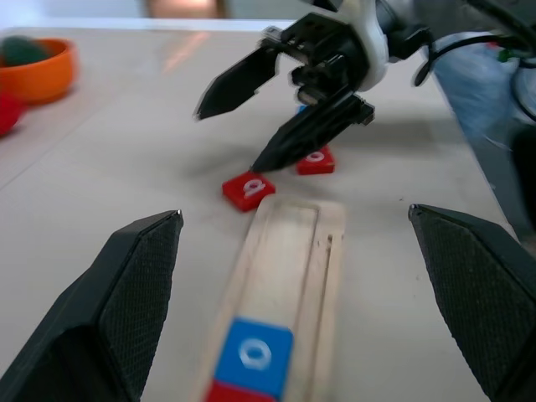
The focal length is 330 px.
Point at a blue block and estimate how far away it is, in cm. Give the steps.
Location: (257, 347)
Edges: (224, 345), (288, 366)
Span in the image = √((288 - 224)² + (366 - 345)²) = 67 px
Physical span ≈ 3.1 cm
Distance from the camera = focal length · physical span / span in the image = 330 · 3.1 / 67 = 15.3 cm
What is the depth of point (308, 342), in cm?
16.2
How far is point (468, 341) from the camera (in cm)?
7.1
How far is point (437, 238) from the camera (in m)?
0.087
